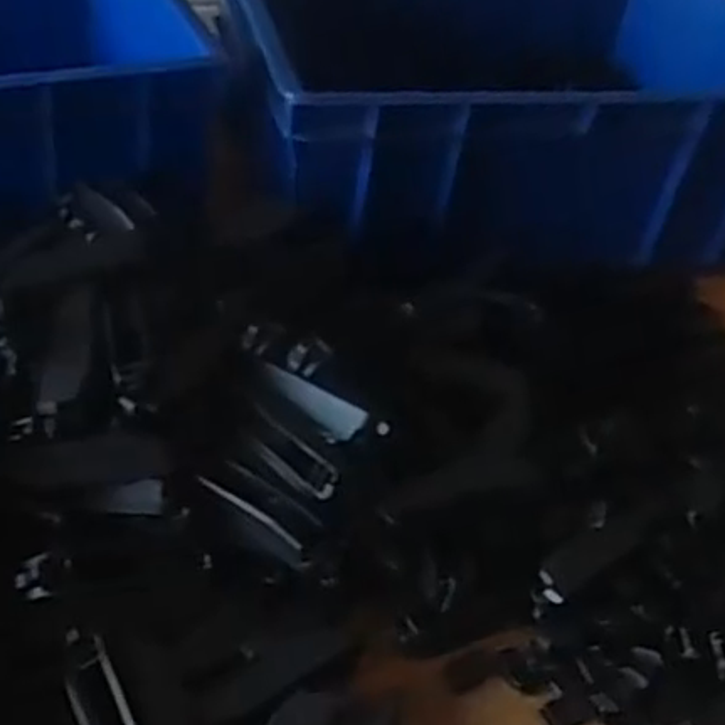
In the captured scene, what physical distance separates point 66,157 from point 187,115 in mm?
68

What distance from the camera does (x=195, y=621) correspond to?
39.2 centimetres

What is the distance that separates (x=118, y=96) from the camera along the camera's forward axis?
20.17 inches

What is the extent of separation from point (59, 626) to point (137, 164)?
0.857 ft

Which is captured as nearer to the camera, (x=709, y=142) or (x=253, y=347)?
(x=253, y=347)

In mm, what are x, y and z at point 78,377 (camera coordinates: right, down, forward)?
(-112, 6, 390)

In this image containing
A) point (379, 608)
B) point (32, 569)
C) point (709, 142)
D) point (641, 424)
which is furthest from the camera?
point (709, 142)

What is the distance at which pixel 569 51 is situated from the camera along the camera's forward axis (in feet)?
2.57

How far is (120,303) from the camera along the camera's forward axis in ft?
1.38

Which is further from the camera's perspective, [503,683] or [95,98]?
[95,98]

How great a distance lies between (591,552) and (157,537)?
185 mm

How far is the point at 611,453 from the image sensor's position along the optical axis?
0.47m

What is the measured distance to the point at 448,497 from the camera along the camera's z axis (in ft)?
1.38

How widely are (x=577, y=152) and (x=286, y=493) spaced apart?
0.28m

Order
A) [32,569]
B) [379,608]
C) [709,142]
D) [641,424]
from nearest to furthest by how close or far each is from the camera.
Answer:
1. [32,569]
2. [379,608]
3. [641,424]
4. [709,142]

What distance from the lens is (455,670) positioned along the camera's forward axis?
405 millimetres

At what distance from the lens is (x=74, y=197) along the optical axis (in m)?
0.52

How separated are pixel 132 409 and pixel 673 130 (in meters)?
0.36

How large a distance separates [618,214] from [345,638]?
0.32 meters

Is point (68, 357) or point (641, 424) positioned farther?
point (641, 424)

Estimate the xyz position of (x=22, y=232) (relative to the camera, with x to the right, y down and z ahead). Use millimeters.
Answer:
(-172, -65, 500)

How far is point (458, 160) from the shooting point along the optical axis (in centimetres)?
54.2

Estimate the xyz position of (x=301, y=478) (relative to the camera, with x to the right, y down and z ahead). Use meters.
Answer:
(-0.025, 0.047, 0.402)
